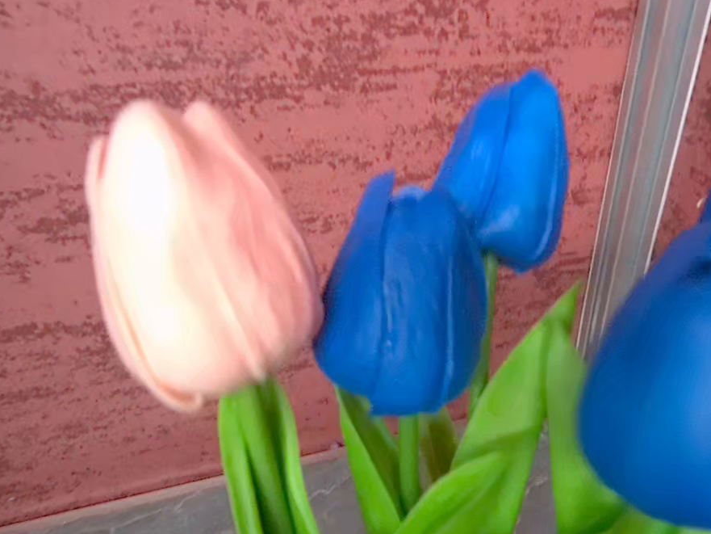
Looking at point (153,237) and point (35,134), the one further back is point (35,134).
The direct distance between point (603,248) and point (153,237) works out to 38.0 centimetres.
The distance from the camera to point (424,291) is 9.9 centimetres.
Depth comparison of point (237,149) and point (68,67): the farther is point (68,67).
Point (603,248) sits 40.0 centimetres from the camera.
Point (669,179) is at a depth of 34.8 centimetres.
